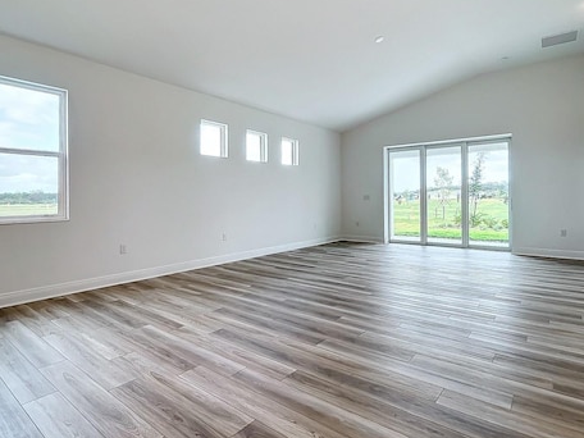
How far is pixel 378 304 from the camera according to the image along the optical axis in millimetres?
3450

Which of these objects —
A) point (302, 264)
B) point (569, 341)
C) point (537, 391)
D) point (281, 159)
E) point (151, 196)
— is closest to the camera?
point (537, 391)

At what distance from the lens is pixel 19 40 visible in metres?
3.23

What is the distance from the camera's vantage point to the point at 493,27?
4524 millimetres

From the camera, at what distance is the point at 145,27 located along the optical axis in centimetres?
338

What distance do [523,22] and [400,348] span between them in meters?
4.66

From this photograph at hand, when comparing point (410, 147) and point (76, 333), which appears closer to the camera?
point (76, 333)

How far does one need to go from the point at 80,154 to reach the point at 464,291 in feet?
15.4

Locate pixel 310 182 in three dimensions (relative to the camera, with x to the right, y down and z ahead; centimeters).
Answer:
(40, -85, 755)

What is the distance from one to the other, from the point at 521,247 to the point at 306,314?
5162 mm

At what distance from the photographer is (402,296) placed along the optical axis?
3.72m

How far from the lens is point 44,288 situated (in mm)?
3559

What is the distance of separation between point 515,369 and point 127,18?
4.37 meters

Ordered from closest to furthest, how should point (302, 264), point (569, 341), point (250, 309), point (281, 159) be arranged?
point (569, 341)
point (250, 309)
point (302, 264)
point (281, 159)

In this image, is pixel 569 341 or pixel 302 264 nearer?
pixel 569 341

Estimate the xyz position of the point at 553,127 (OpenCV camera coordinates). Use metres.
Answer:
(4.53, -1.61, 5.94)

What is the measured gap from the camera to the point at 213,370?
2.13 meters

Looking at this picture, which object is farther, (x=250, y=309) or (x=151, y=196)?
(x=151, y=196)

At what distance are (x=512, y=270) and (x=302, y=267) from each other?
9.83 ft

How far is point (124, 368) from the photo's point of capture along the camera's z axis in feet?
7.02

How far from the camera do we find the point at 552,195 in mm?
6027

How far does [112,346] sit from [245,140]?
167 inches

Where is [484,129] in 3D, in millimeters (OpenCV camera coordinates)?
(3711, -1746, 6549)
